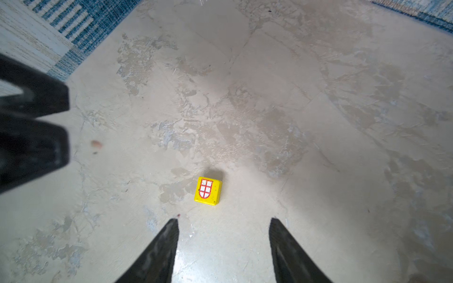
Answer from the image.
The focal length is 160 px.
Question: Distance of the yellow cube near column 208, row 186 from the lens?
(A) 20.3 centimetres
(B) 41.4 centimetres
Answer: A

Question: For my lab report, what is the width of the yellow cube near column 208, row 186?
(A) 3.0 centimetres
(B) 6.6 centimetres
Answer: A

